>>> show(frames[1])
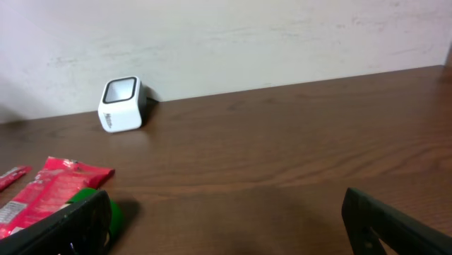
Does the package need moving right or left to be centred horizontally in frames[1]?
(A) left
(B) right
B
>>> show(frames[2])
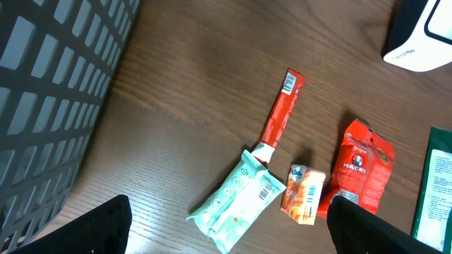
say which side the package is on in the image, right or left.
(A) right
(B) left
A
